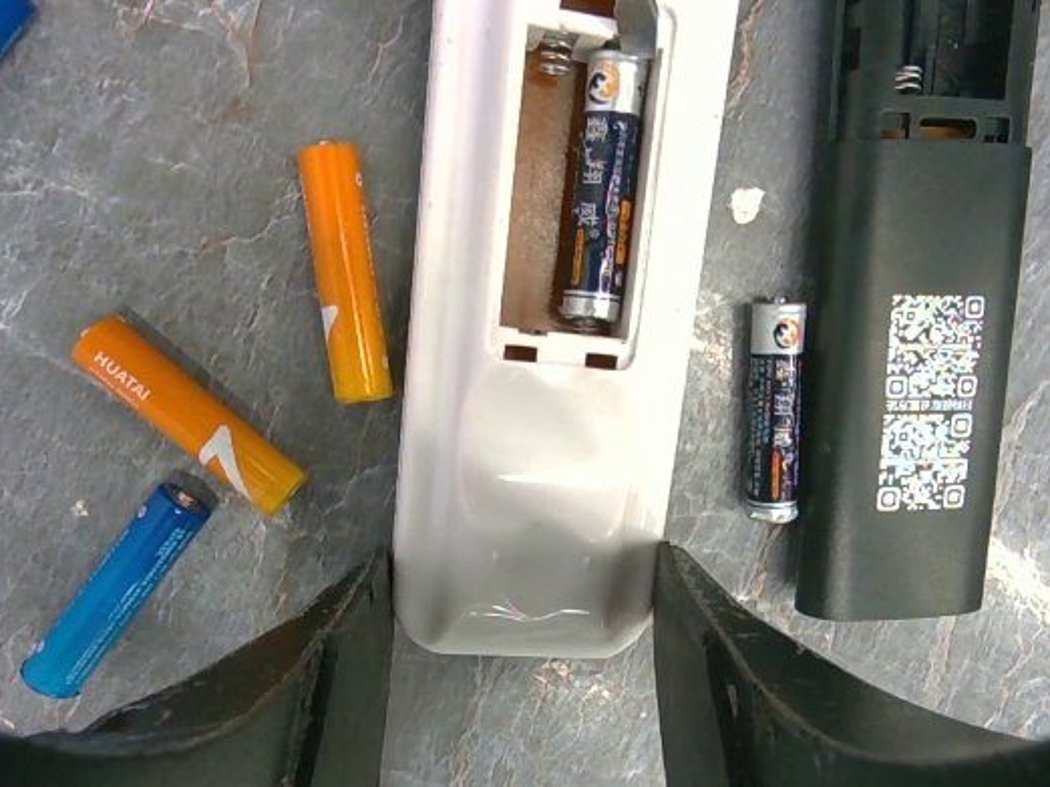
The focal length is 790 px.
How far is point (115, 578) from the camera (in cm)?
13.8
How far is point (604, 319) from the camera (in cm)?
13.2
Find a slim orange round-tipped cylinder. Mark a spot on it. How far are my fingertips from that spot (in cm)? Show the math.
Where the fingertips would meet: pixel (525, 572), depth ≈ 14.9 cm
Slim orange round-tipped cylinder: pixel (330, 164), depth ≈ 12.9 cm
Ahead = object depth − fingertip depth = 12.9 − 14.9 = -2.0 cm
Right of the fingertips ≈ -3.2 cm
Down from the fingertips ≈ -7.0 cm
Straight-line distance = √(ahead² + right² + down²) = √((-2.0)² + (-3.2)² + (-7.0)²) = 8.0 cm
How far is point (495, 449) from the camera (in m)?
0.134
